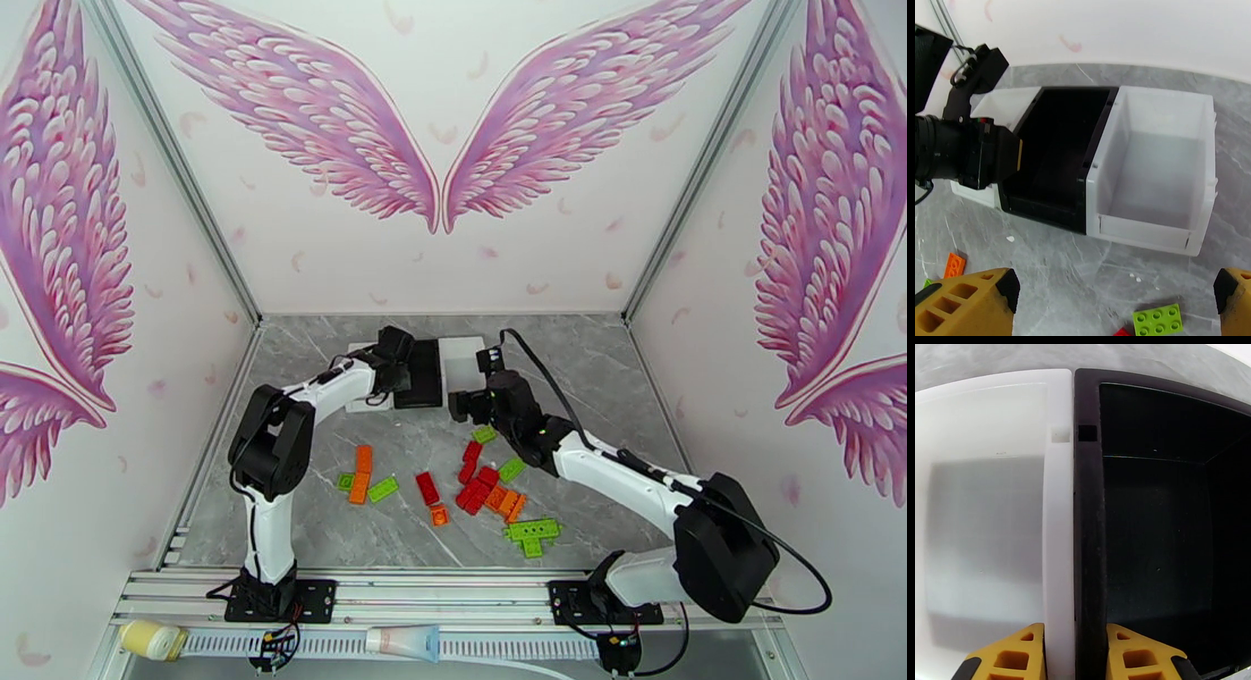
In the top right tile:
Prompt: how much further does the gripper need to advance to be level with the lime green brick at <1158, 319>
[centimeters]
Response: 4

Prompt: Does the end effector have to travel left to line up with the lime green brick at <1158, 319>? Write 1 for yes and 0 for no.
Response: 0

